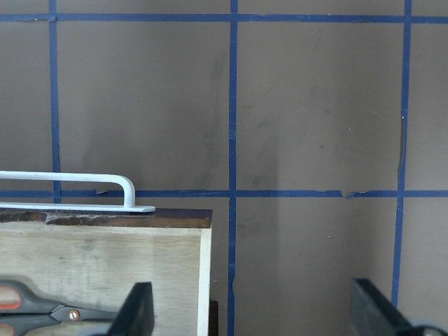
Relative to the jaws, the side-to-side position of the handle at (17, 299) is 9.0 inches to the left.
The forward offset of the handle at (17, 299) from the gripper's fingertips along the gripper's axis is 6.6 inches.
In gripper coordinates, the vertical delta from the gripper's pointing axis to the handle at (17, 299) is 3.7 inches down.
